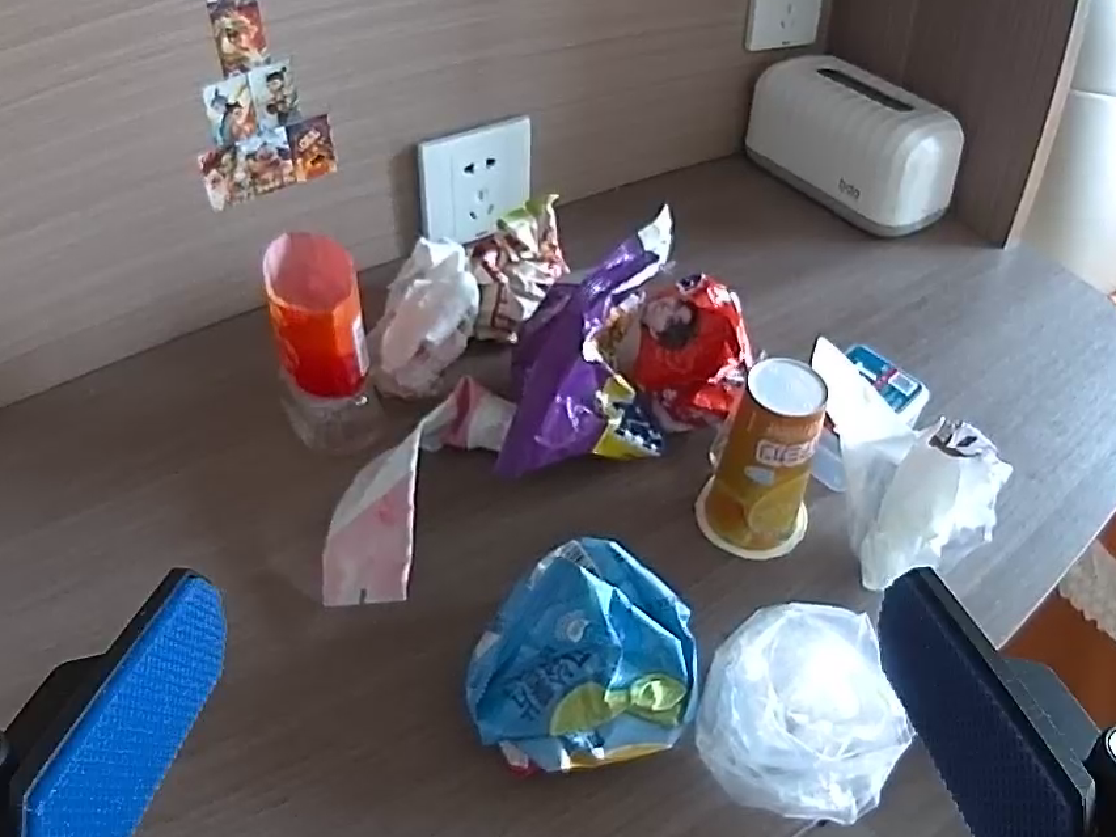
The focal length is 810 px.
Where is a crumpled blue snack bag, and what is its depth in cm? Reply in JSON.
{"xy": [583, 658], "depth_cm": 26.7}
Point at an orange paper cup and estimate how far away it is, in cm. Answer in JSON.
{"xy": [760, 459], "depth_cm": 33.9}
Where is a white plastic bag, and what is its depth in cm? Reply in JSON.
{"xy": [913, 494], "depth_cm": 33.3}
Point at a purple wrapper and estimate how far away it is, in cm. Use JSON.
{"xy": [569, 363], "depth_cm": 36.0}
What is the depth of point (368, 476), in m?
0.379
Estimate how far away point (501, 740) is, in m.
0.277
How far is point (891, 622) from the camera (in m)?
0.104
